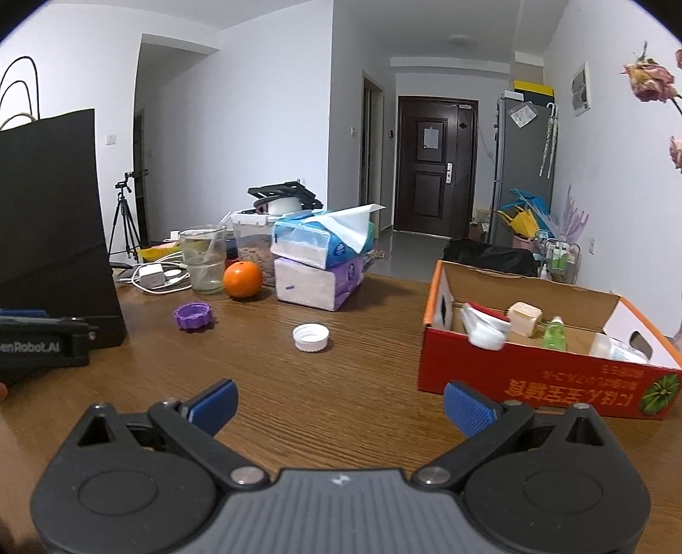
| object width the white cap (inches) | 1.6 |
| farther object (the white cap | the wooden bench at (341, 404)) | white cap |
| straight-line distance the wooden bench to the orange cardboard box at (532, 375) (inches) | 6.8 |
